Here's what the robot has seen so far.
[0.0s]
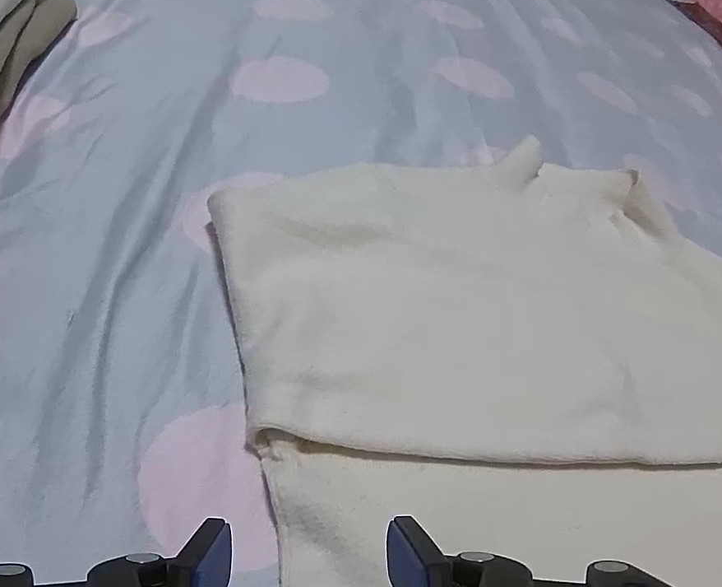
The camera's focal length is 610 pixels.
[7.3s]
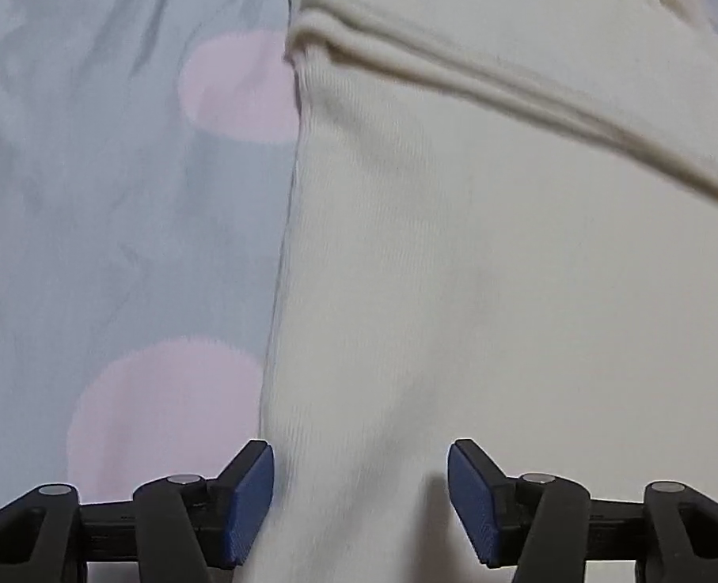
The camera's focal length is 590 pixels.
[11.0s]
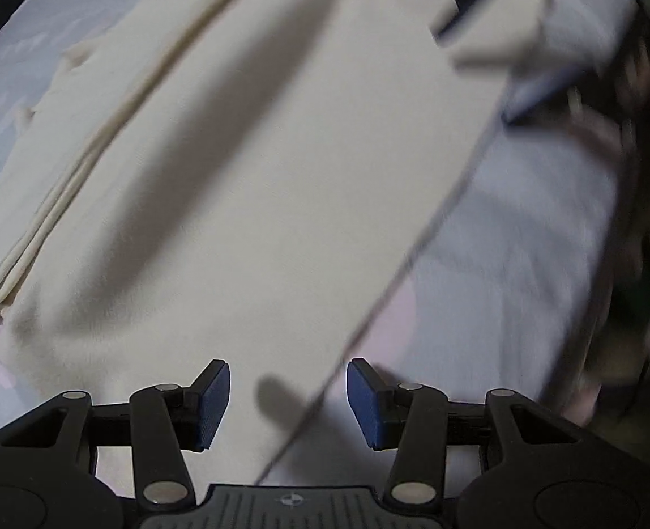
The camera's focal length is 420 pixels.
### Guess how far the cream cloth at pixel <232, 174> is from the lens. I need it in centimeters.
approx. 22.8 centimetres

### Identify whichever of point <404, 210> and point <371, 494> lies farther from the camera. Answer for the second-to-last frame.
point <404, 210>

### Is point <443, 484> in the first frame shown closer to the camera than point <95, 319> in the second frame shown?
no

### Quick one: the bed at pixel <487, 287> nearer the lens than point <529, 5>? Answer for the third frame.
yes

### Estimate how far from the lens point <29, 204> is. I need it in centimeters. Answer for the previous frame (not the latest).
approx. 19.0 centimetres

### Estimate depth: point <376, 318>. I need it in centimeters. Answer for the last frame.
approx. 17.5 centimetres

